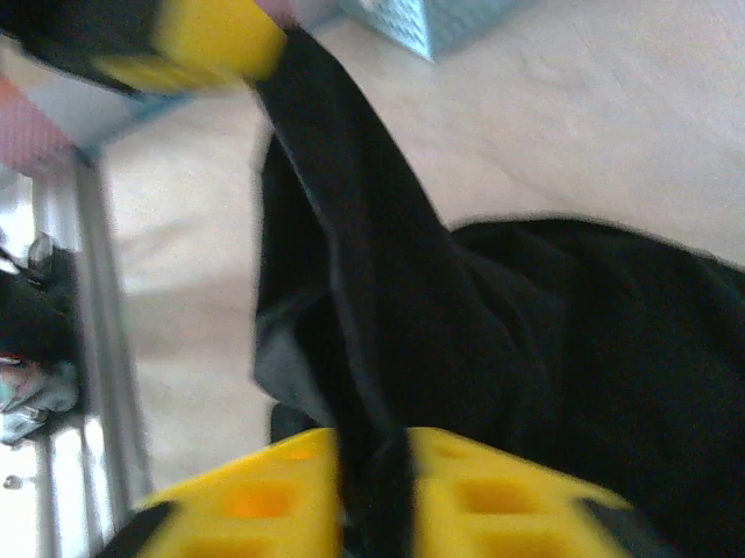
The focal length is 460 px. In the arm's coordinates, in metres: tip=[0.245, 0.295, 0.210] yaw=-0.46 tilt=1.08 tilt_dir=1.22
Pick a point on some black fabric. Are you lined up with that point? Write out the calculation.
Black fabric: pixel (575, 345)
Going straight down, the gripper lands at: (450, 542)
Gap right in the picture ~ 0.079 m
Gap up in the picture ~ 0.084 m
Picture right, in the arm's axes = (cos(yaw), sin(yaw)) = (cos(-0.46), sin(-0.46)) = (0.896, -0.444)
Picture up, in the arm's axes = (-sin(yaw), cos(yaw)) = (0.444, 0.896)
Move = gap right * picture right + gap up * picture up = 0.079 * (0.896, -0.444) + 0.084 * (0.444, 0.896) = (0.108, 0.040) m
Goal = tip + move = (0.245, 0.295) + (0.108, 0.040) = (0.353, 0.335) m
Distance to move = sqrt(0.108**2 + 0.040**2) = 0.115 m
Lined up (within 0.02 m)? 0.115 >= 0.02, so no
